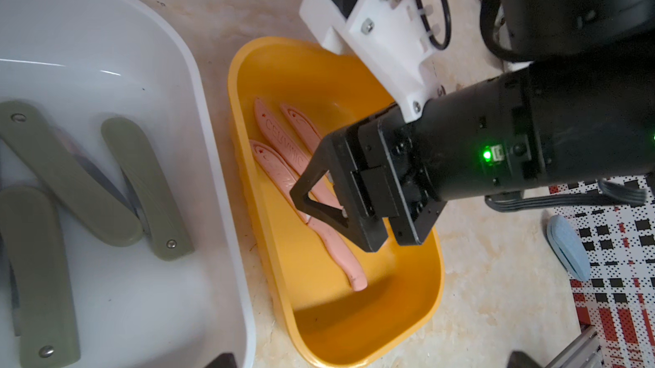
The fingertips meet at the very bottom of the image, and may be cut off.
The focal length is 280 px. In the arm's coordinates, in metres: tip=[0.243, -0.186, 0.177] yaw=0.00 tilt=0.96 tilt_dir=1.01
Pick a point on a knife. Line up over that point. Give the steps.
Knife: pixel (82, 195)
Spot straight below the gripper: (245, 328)
Error right in the image ≈ -0.109 m
Error up in the image ≈ 0.079 m
Image right, in the arm's axes = (cos(yaw), sin(yaw)) = (cos(0.00), sin(0.00)) = (1.000, 0.000)
Image up, in the arm's axes = (-sin(yaw), cos(yaw)) = (0.000, 1.000)
Move = error right × image right + error up × image up = -0.109 × (1.000, 0.000) + 0.079 × (0.000, 1.000) = (-0.109, 0.079) m
Goal = tip + move = (0.243, -0.186) + (-0.109, 0.079) = (0.134, -0.107) m
Length of the move = √((-0.109)² + 0.079²) = 0.135 m
Already lined up (within 0.02 m)? 0.135 ≥ 0.02, so no
